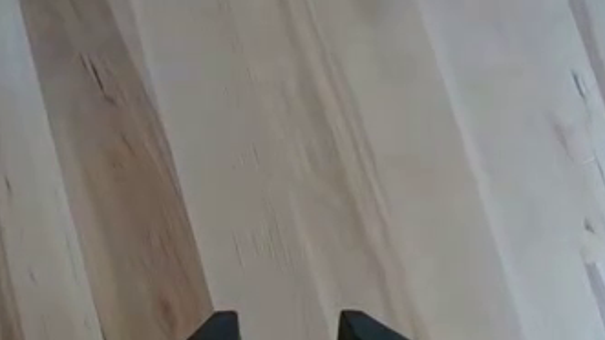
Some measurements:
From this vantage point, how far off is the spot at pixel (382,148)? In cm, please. About 27.4 cm.
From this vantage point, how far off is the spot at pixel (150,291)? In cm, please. About 22.3 cm.
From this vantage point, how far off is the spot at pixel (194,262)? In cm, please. About 23.2 cm.
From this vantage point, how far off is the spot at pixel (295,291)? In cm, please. About 24.2 cm.
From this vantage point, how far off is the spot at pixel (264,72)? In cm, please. About 26.4 cm.
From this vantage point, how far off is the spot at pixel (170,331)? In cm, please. About 22.1 cm.
